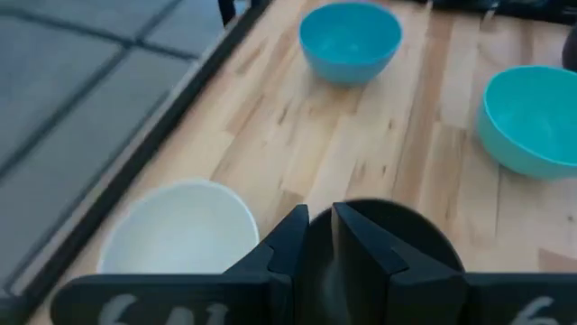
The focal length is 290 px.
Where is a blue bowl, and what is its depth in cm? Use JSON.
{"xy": [352, 32], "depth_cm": 48.1}
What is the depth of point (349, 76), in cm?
40.9
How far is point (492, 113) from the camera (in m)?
0.381
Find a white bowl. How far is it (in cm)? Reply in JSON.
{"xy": [187, 231], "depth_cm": 33.6}
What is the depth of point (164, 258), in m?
0.324
